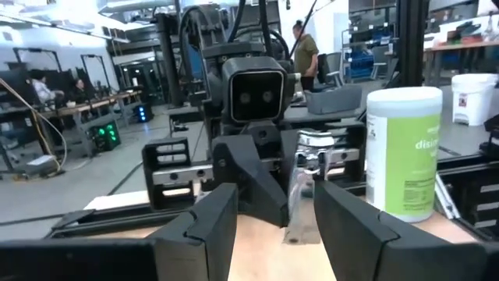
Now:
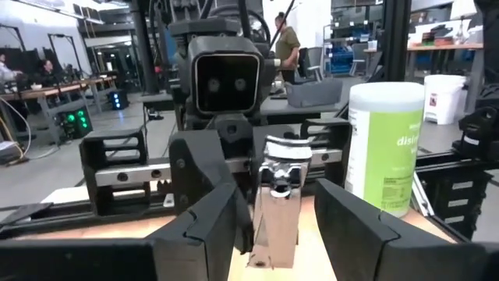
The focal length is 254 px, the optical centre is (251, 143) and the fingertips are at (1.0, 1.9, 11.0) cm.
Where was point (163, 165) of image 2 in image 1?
[205, 166]
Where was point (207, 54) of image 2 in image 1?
[240, 72]
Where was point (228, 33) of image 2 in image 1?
[253, 53]
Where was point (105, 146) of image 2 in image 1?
[158, 151]
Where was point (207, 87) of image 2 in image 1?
[239, 100]
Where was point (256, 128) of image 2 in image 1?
[283, 132]
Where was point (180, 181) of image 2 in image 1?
[220, 178]
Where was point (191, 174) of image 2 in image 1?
[229, 172]
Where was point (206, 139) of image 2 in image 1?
[243, 142]
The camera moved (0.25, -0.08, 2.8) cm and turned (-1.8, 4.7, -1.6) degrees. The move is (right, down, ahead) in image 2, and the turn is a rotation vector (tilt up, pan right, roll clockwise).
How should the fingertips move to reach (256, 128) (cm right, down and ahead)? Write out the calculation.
Match in image 1: (283, 132)
Lens distortion: small
With the camera's turn undone = (283, 132) rotated by (1.8, -4.7, 1.6) degrees = (262, 125)
Parallax in x = 262 − 256 = 6 px, too small to triangulate
Depth by eye ≈ 16.6 cm
Right of the camera = (x − centre x) × depth / focal length = (256 − 251) × 16.6 / 254 = 0.3 cm
Down from the camera = (y − centre y) × depth / focal length = (128 − 143) × 16.6 / 254 = -1.0 cm
Offset = (right, down, depth) − fingertips = (0.3, -1.0, 16.6) − (1.0, 1.9, 11.0) = (-0.7, -2.9, 5.6) cm
Is that point where the fingertips would close? no
